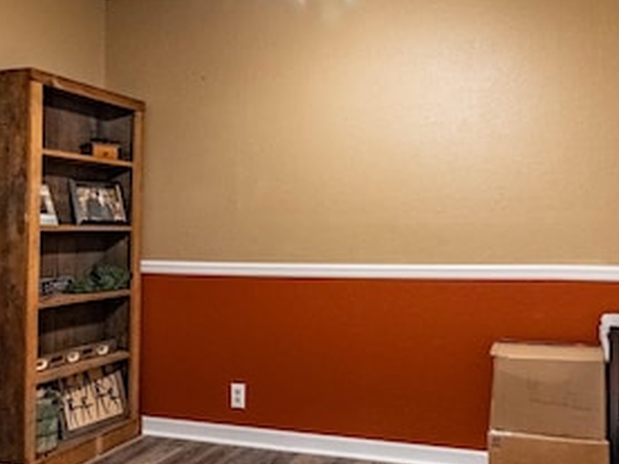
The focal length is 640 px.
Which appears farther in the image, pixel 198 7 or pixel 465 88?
pixel 198 7

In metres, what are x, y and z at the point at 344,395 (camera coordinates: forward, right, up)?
(3.20, 0.19, -0.82)

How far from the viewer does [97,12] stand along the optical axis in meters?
3.75

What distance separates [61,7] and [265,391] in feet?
7.42

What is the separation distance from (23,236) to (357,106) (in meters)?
1.64

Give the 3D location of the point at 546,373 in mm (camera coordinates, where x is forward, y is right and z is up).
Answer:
(2450, 941, -558)

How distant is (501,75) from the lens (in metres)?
2.94

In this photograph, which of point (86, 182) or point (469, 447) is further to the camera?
point (86, 182)

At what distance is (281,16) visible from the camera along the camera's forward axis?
336 centimetres

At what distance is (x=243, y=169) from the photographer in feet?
11.3

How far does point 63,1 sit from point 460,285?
8.29 feet

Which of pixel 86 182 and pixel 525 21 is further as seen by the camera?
pixel 86 182

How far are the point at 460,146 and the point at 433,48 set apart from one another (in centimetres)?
50

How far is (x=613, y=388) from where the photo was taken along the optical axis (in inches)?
93.7

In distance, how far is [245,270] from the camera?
3438 millimetres

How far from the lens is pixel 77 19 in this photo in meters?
3.60

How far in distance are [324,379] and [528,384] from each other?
112 cm

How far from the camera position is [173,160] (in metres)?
3.62

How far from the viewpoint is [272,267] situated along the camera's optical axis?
3376mm

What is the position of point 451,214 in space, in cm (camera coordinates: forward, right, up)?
(303, 69, 8)

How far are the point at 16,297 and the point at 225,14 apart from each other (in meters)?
1.76
